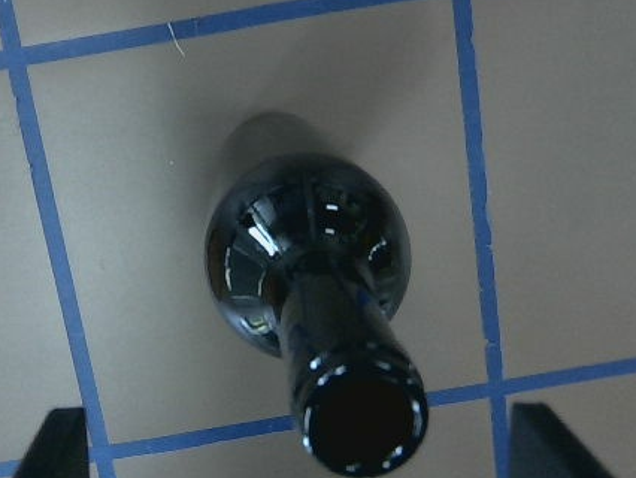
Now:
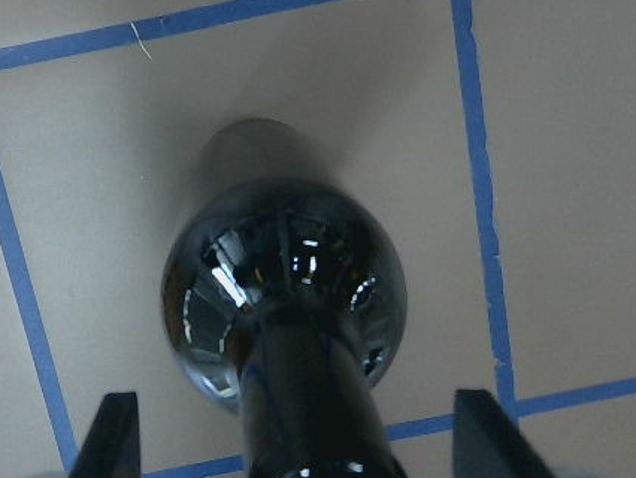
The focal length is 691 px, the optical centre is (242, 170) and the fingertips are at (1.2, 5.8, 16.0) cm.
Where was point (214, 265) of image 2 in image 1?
[250, 225]
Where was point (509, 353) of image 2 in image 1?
[499, 335]
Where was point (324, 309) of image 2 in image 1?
[345, 255]
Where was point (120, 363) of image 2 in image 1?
[143, 332]
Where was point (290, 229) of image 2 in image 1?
[315, 194]
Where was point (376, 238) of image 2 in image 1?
[388, 207]
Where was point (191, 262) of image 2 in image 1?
[230, 224]
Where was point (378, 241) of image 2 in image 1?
[389, 210]
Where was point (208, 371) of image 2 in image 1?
[245, 313]
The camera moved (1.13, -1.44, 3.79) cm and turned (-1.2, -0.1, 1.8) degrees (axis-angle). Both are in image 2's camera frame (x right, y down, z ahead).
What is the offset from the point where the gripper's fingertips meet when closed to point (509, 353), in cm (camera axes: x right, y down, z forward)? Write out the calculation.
Match in image 1: (499, 335)
Lens distortion: small
Corrected for the turn = (499, 335) rotated by (1.2, 0.1, -1.8) degrees = (504, 312)
Parallax in y = 312 − 353 = -41 px
Pixels from centre = 312 − 170 = 142 px
Depth = (focal length × move down − pixels from centre × move ahead) / parallax = (691 × (-1.44) − 142 × 3.79) / (-41) = (-995.04 − 538.18) / (-41) = -1533.22 / (-41) = 37.4 cm
Right of the camera = (x − centre x) × depth / focal length = (509 − 242) × 37.4 / 691 = 14.5 cm
Down from the camera = (y − centre y) × depth / focal length = (353 − 170) × 37.4 / 691 = 9.9 cm
Offset = (right, down, depth) − fingertips = (14.5, 9.9, 37.4) − (1.2, 5.8, 16.0) = (13.3, 4.1, 21.4) cm
Between the fingers? no
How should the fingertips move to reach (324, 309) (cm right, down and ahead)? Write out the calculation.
Match in image 1: (345, 255)
Lens distortion: small
Corrected for the turn = (345, 255) rotated by (1.2, 0.1, -1.8) degrees = (348, 237)
Parallax in y = 237 − 309 = -72 px
Pixels from centre = 237 − 170 = 67 px
Depth = (focal length × move down − pixels from centre × move ahead) / parallax = (691 × (-1.44) − 67 × 3.79) / (-72) = (-995.04 − 253.93) / (-72) = -1248.97 / (-72) = 17.3 cm
Right of the camera = (x − centre x) × depth / focal length = (324 − 242) × 17.3 / 691 = 2.1 cm
Down from the camera = (y − centre y) × depth / focal length = (309 − 170) × 17.3 / 691 = 3.5 cm
Offset = (right, down, depth) − fingertips = (2.1, 3.5, 17.3) − (1.2, 5.8, 16.0) = (0.9, -2.3, 1.3) cm
Between the fingers? no
